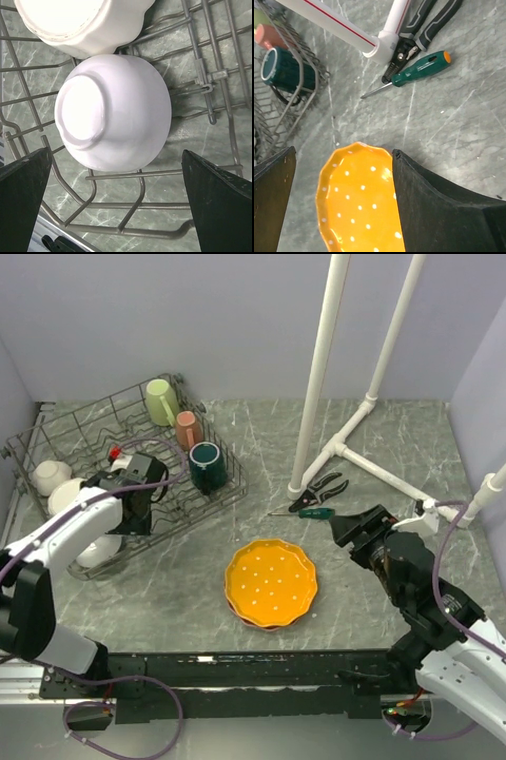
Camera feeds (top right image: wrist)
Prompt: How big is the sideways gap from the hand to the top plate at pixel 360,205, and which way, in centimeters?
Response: Roughly 2.0 cm right.

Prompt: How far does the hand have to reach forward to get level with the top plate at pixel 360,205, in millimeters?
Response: Roughly 45 mm.

